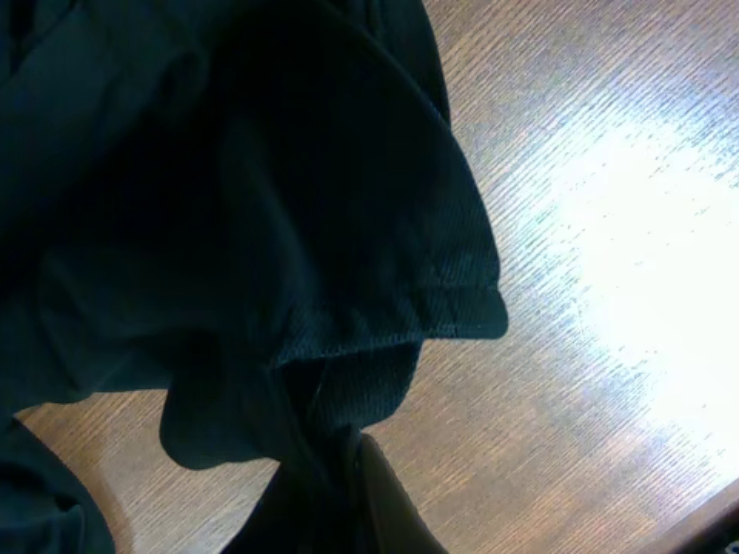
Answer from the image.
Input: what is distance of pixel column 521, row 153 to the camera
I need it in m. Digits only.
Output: 0.221
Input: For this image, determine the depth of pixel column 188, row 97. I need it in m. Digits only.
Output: 0.190
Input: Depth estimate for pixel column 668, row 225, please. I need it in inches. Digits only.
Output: 9.4
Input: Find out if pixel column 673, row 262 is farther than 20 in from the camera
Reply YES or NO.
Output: NO.
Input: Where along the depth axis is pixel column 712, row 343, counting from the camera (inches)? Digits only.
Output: 10.3
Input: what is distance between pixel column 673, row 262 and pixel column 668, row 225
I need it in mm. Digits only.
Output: 19
